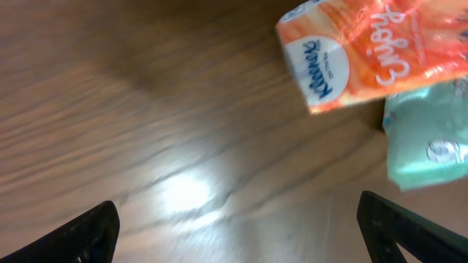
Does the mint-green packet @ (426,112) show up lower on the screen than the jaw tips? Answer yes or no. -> no
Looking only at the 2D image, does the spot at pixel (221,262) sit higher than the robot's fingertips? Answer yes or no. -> no
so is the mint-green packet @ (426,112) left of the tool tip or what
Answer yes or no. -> no
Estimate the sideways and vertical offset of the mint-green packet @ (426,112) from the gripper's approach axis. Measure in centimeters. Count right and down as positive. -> [10.7, -2.6]
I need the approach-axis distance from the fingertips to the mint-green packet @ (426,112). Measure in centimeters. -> 5.1
